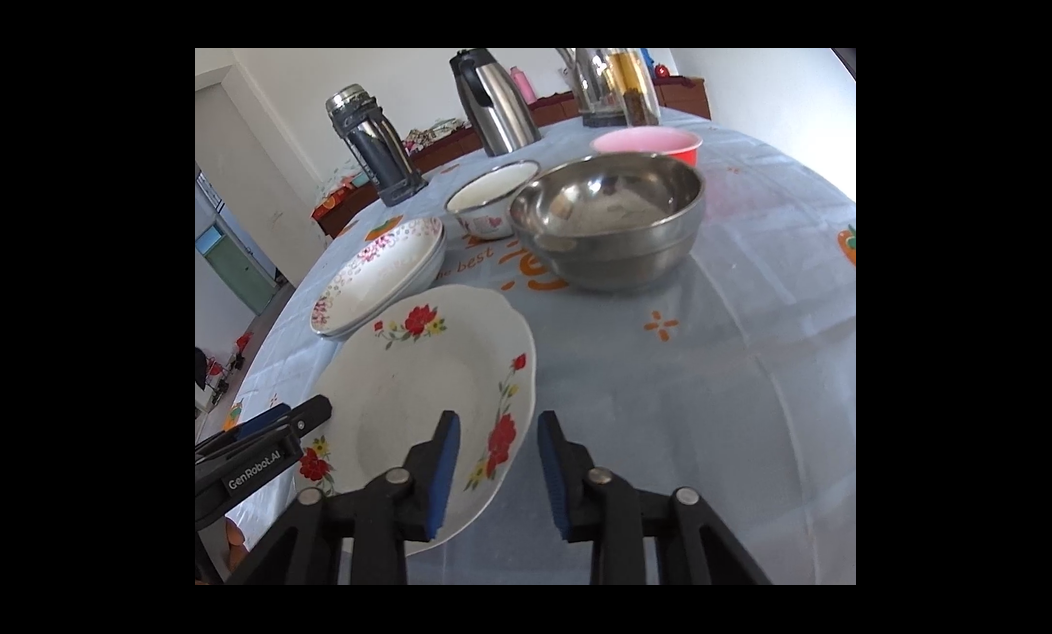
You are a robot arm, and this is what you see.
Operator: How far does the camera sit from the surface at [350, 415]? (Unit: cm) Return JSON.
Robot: {"result_cm": 17.9}
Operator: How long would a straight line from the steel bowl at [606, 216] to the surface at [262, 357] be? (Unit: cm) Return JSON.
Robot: {"result_cm": 56.9}
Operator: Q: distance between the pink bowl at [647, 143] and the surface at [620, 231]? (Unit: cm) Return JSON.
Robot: {"result_cm": 23.7}
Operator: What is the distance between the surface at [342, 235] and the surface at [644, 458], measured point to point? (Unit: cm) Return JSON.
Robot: {"result_cm": 83.8}
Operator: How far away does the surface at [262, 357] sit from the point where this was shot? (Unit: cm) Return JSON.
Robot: {"result_cm": 37.5}
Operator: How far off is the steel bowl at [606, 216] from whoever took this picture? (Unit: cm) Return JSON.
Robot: {"result_cm": 19.7}
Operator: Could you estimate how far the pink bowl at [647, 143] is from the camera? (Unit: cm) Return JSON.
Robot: {"result_cm": 27.5}
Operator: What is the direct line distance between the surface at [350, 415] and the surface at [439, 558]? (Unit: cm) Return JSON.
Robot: {"result_cm": 12.4}
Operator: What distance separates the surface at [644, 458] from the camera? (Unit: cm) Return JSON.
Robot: {"result_cm": 11.1}
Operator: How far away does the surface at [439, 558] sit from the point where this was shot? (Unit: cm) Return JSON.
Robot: {"result_cm": 10.2}
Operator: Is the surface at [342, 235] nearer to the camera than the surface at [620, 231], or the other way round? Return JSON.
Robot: {"result": "surface at [620, 231]"}
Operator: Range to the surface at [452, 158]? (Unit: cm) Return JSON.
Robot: {"result_cm": 209.3}
